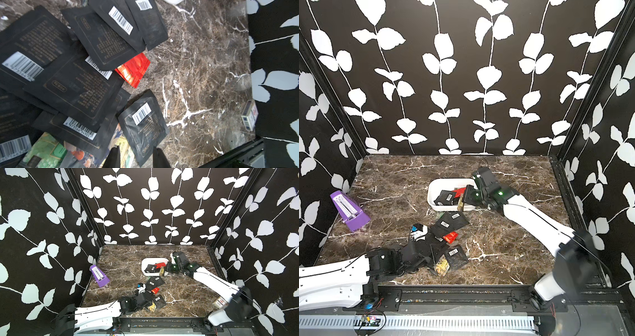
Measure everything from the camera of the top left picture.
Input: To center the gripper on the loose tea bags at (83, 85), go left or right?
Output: Left
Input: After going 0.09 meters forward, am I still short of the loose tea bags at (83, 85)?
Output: No
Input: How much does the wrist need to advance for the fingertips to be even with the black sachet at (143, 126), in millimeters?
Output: 79 millimeters
